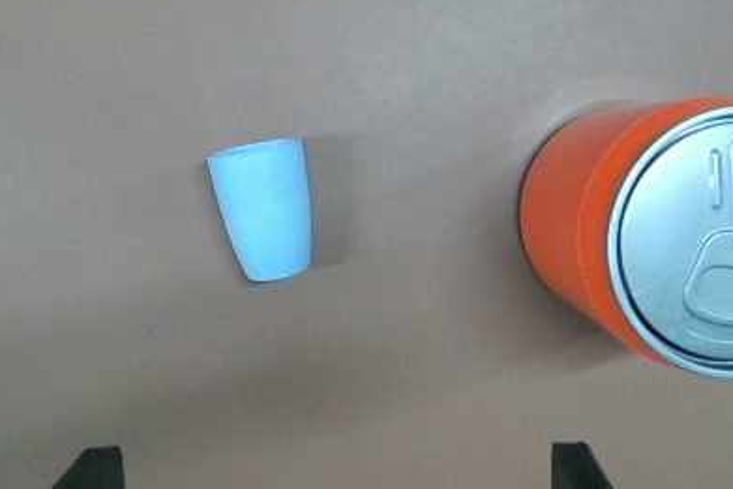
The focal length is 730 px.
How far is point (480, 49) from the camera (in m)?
0.62
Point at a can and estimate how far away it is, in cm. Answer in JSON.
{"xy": [705, 227], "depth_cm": 43.1}
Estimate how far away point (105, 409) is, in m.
0.63
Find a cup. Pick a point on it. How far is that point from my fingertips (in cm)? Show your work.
Where the fingertips would meet: at (339, 456), depth: about 16.4 cm
Cup: at (259, 178), depth: about 55.8 cm
Ahead = object depth - fingertip depth = 55.8 - 16.4 = 39.4 cm
Right of the fingertips: about -8.7 cm
Down from the fingertips: about -7.0 cm
Distance = sqrt(ahead^2 + right^2 + down^2) = sqrt(39.4^2 + (-8.7)^2 + (-7.0)^2) = 41.0 cm
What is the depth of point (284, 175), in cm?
56.4
